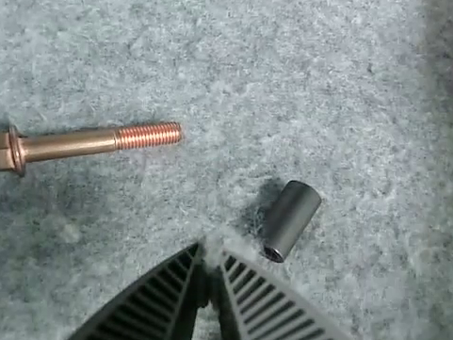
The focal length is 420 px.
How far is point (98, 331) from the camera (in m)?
0.089
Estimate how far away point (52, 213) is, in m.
0.170
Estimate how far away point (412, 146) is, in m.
0.226
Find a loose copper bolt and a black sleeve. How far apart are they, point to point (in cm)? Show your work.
Loose copper bolt: at (86, 143), depth ≈ 17.4 cm
Black sleeve: at (291, 220), depth ≈ 18.2 cm
Gap in the image plane ≈ 9.1 cm
Depth gap = 18.2 - 17.4 = 0.8 cm
Straight-line distance = √(gap in the image plane² + depth gap²) = √(9.1² + 0.8²) = 9.1 cm
